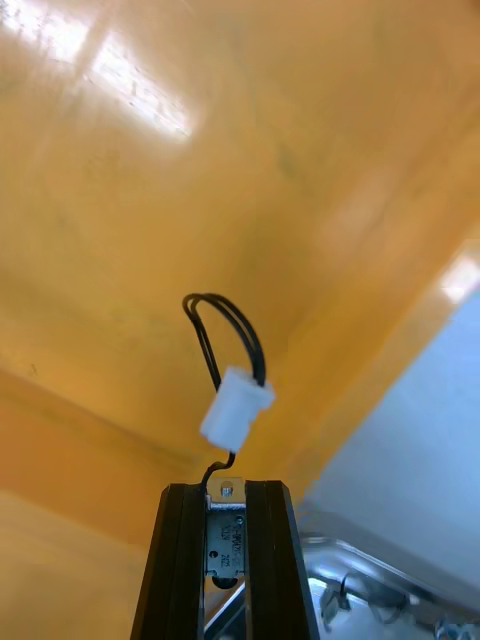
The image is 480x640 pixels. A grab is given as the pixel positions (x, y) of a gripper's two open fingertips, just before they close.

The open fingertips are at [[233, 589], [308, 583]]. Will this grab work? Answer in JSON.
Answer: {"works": false, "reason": "misses"}

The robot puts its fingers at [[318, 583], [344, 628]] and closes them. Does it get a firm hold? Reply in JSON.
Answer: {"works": true}

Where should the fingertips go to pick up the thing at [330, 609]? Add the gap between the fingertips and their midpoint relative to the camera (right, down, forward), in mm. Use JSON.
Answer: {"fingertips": [[324, 574], [341, 636]], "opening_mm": 68, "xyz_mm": [74, 214, 280]}

